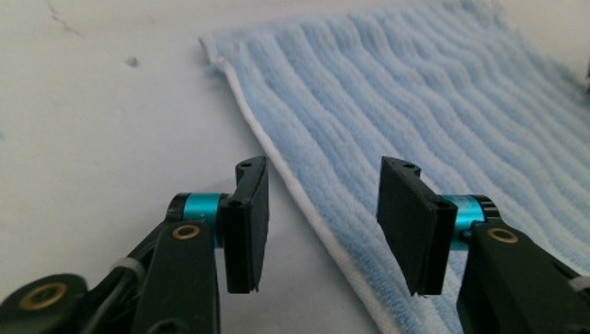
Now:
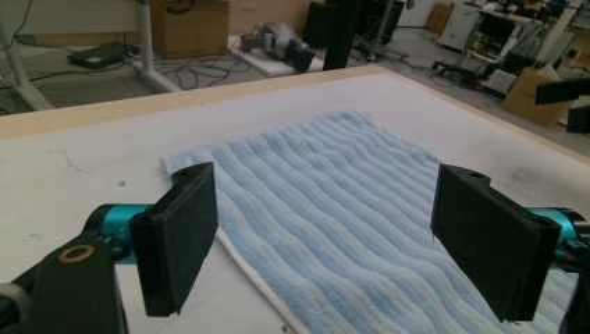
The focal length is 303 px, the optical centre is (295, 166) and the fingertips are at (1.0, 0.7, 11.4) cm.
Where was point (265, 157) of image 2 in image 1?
[354, 57]
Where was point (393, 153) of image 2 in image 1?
[534, 77]
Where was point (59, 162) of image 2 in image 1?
[39, 10]
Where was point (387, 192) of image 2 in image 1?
[527, 137]
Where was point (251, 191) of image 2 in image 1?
[335, 113]
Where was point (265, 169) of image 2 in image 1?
[354, 76]
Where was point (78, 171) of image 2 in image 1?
[68, 31]
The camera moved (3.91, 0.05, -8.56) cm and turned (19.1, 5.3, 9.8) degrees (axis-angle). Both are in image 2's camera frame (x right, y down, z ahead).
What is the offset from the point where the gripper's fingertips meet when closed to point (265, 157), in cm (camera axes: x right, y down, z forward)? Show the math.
Same point in image 1: (354, 57)
Lens distortion: small
With the camera's turn undone = (354, 57) rotated by (-19.1, -5.3, -9.8) degrees = (313, 157)
Disparity in x = 313 - 265 = 48 px
Pixels from centre = 313 - 295 = 18 px
Depth = (focal length * move right - pixels from centre * move ahead) / disparity = (303 * 3.91 - 18 * (-8.56)) / 48 = (1184.73 - (-154.08)) / 48 = 1338.81 / 48 = 27.9 cm
Right of the camera = (x - centre x) * depth / focal length = (265 - 295) * 27.9 / 303 = -2.8 cm
Down from the camera = (y - centre y) * depth / focal length = (157 - 166) * 27.9 / 303 = -0.8 cm
Offset = (right, down, depth) - fingertips = (-2.8, -0.8, 27.9) - (1.0, 0.7, 11.4) = (-3.8, -1.5, 16.5) cm
Between the fingers? no
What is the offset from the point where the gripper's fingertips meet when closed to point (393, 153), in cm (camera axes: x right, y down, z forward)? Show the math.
Same point in image 1: (534, 77)
Lens distortion: small
With the camera's turn undone = (534, 77) rotated by (-19.1, -5.3, -9.8) degrees = (472, 150)
Disparity in x = 472 - 393 = 79 px
Pixels from centre = 472 - 295 = 177 px
Depth = (focal length * move right - pixels from centre * move ahead) / disparity = (303 * 3.91 - 177 * (-8.56)) / 79 = (1184.73 - (-1515.12)) / 79 = 2699.85 / 79 = 34.2 cm
Right of the camera = (x - centre x) * depth / focal length = (393 - 295) * 34.2 / 303 = 11.1 cm
Down from the camera = (y - centre y) * depth / focal length = (153 - 166) * 34.2 / 303 = -1.5 cm
Offset = (right, down, depth) - fingertips = (11.1, -1.5, 34.2) - (1.0, 0.7, 11.4) = (10.1, -2.2, 22.8) cm
Between the fingers? no
